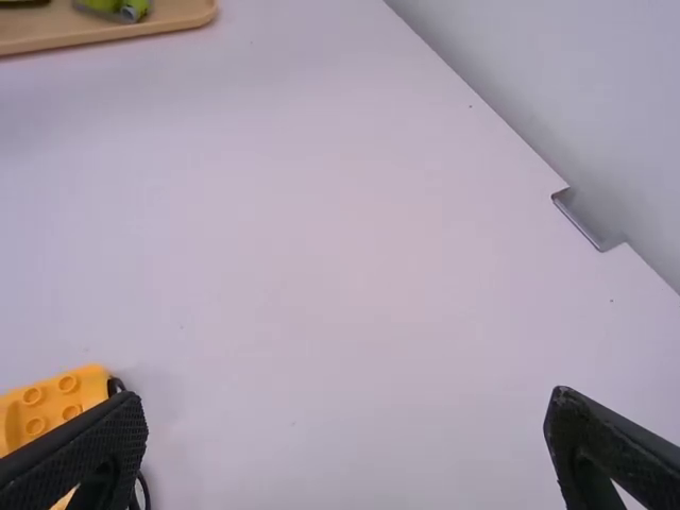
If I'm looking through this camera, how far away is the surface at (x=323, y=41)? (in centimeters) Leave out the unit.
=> 44.7
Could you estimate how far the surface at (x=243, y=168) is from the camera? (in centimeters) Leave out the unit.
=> 33.6
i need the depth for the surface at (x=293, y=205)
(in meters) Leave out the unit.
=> 0.323
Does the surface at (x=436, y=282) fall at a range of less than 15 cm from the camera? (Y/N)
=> N
